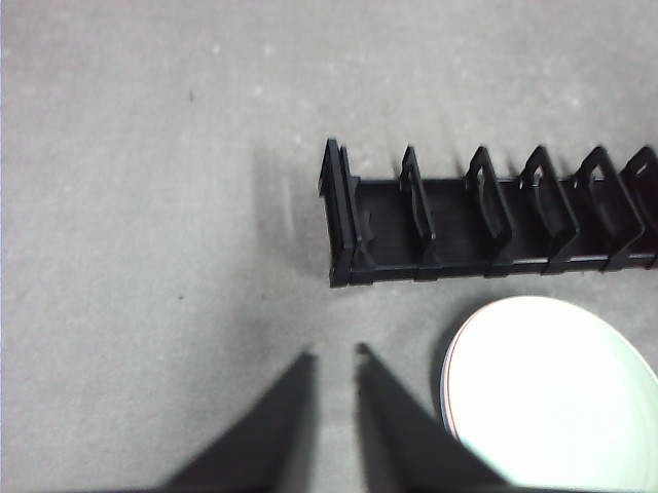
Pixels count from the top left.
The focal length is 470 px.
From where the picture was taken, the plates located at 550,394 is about 16.7 inches away.
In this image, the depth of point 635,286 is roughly 19.6 inches.
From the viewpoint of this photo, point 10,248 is 16.6 inches away.
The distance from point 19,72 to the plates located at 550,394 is 25.4 inches.
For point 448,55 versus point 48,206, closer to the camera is point 48,206.
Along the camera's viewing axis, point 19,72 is 20.4 inches out.
